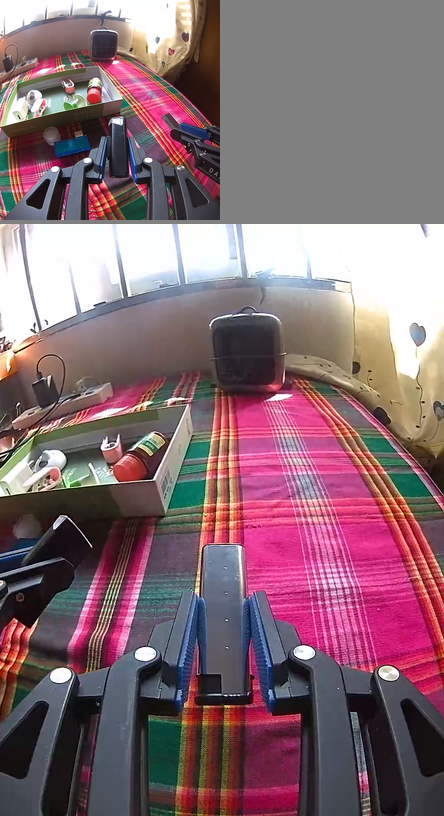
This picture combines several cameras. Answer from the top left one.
Measured across, the black lighter seen at [118, 146] comes to 0.018 m.
